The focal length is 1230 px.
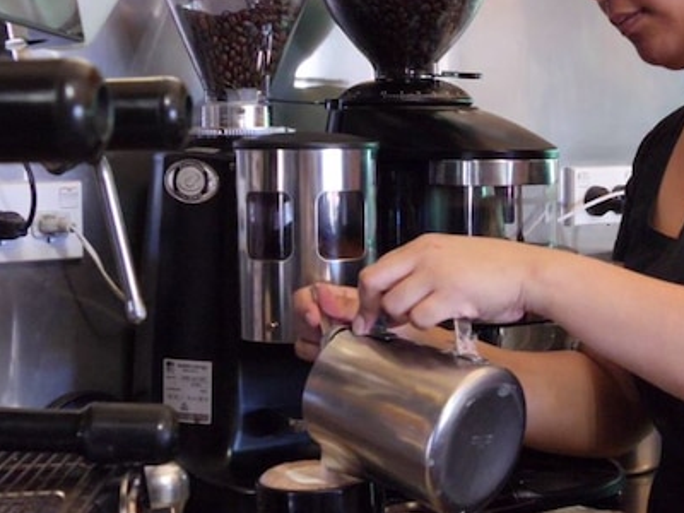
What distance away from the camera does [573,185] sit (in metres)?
1.69

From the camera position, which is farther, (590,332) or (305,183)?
(305,183)

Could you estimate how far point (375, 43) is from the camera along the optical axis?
1.32 m

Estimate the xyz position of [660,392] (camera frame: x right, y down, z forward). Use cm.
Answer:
(27, 11, 101)

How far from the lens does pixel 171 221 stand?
1.11 meters

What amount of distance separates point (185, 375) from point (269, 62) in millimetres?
329

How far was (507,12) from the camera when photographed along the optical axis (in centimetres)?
166

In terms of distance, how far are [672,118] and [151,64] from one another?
570 mm

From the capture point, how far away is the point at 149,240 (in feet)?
3.94

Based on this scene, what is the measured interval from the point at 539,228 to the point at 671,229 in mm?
387

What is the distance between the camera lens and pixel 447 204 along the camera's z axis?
121 cm

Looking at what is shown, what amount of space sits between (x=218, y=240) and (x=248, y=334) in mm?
88

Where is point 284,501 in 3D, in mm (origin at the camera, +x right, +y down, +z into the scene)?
(-40, 175, 890)

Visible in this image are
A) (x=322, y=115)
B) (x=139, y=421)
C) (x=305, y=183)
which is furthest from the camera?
(x=322, y=115)

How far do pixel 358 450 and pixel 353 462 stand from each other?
0.02 m

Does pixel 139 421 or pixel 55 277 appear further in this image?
pixel 55 277

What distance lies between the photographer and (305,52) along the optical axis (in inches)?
58.1

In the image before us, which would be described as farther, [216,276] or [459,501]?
[216,276]

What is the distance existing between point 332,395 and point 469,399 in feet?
0.38

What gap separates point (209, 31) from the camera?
3.93ft

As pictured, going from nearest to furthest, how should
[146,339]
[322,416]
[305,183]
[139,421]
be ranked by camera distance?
[139,421]
[322,416]
[305,183]
[146,339]

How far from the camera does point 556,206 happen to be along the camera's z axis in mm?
1654

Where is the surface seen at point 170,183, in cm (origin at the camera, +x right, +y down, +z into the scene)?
(-15, -6, 110)
